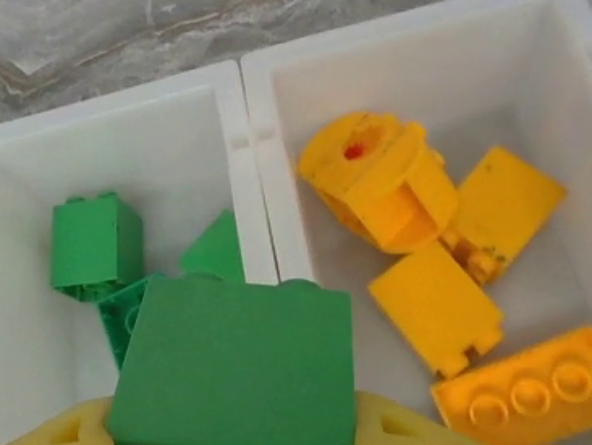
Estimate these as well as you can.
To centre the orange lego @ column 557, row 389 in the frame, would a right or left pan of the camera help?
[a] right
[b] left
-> a
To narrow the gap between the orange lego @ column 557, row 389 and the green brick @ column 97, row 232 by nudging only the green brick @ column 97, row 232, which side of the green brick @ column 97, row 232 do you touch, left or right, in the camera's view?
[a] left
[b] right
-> a
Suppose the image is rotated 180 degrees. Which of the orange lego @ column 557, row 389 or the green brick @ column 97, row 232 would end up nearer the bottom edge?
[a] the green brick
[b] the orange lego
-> a
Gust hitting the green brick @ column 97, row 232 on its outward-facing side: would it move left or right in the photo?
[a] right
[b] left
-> a
